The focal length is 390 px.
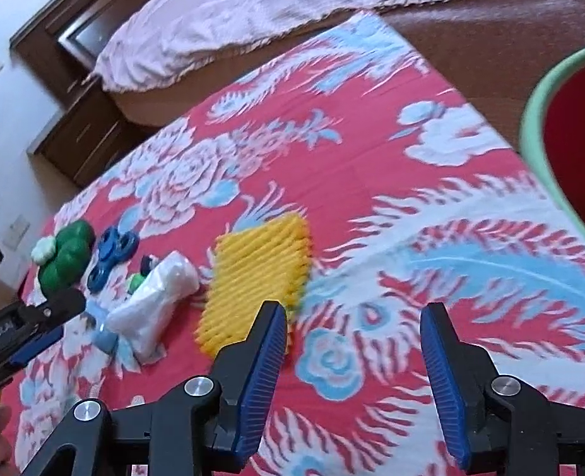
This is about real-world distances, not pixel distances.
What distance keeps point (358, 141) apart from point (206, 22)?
99.7 centimetres

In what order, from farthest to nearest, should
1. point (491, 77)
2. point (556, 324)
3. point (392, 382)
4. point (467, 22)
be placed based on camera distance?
point (491, 77) > point (467, 22) > point (392, 382) > point (556, 324)

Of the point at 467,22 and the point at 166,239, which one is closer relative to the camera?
the point at 166,239

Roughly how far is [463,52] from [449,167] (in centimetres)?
46.9

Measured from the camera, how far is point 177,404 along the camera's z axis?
0.077 m

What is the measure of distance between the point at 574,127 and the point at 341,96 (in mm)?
191

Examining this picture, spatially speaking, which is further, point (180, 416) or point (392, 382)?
point (392, 382)

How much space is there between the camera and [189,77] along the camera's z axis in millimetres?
1082

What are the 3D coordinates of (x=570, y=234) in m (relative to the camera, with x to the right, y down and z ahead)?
(0.122, 0.000, 0.141)

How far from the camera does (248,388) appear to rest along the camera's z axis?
0.284 feet

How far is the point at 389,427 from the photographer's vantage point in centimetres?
14.4

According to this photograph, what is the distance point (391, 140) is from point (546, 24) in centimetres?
42.8

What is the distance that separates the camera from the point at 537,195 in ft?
0.527

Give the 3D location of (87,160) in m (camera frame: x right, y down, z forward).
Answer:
(-0.936, -0.326, 1.562)

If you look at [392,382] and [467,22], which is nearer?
[392,382]

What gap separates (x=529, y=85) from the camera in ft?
1.670

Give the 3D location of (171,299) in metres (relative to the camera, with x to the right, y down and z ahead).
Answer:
(-0.077, 0.039, 0.236)

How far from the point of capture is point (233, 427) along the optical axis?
0.076m

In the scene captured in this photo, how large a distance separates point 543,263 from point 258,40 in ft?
2.733

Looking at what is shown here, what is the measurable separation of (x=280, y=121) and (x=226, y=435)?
28.4cm

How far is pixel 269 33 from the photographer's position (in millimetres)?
788

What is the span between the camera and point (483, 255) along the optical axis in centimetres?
16.3

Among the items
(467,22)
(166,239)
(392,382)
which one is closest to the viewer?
(392,382)
